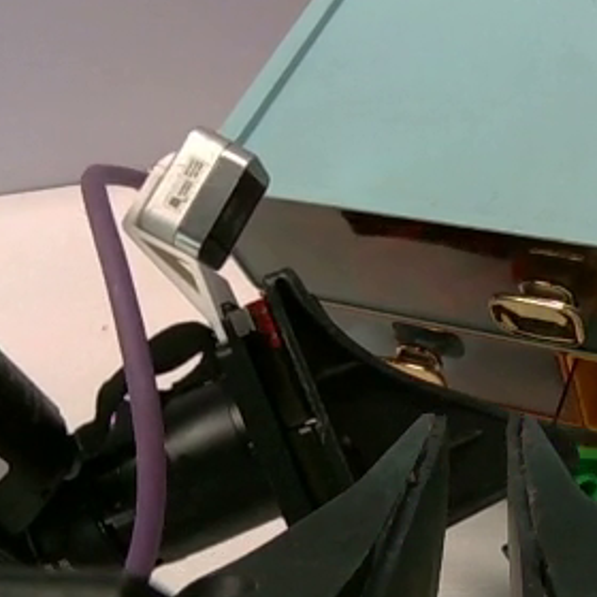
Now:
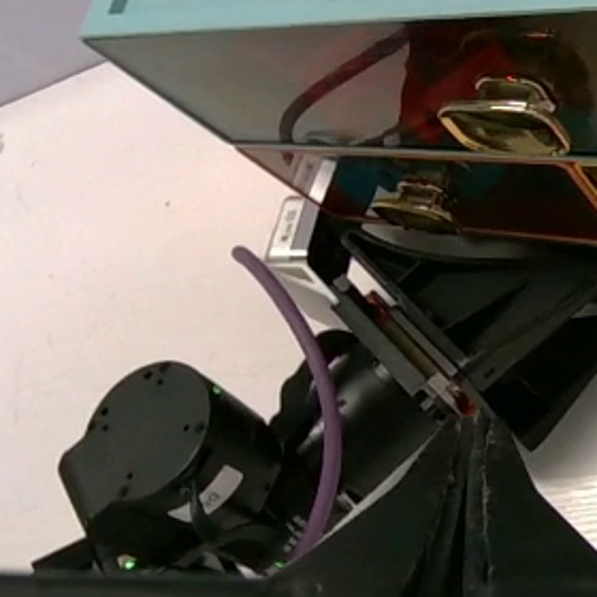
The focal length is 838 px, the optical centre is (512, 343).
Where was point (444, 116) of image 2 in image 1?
[495, 303]
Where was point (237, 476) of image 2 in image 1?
moved
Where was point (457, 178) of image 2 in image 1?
[456, 349]
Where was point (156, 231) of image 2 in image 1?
[87, 352]
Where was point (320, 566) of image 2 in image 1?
on the gripper
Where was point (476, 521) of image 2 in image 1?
on the gripper
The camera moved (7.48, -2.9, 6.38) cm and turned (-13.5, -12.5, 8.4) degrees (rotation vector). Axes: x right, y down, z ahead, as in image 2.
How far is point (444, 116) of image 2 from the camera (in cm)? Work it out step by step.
Match in image 1: (495, 303)
Lens distortion: small
Without the rotation = (495, 303) rotated by (13.5, 12.5, -8.4) degrees = (662, 85)
Parallax in x = 662 - 444 = 218 px
Pixels from centre = 662 - 512 = 150 px
Depth = (focal length × move right - pixels from centre × move ahead) / parallax = (838 × 7.48 - 150 × 6.38) / 218 = (6268.24 - 957) / 218 = 5311.24 / 218 = 24.4 cm
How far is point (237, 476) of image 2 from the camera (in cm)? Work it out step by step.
Match in image 1: it moved, so can't triangulate
Estimated depth ≈ 32.4 cm
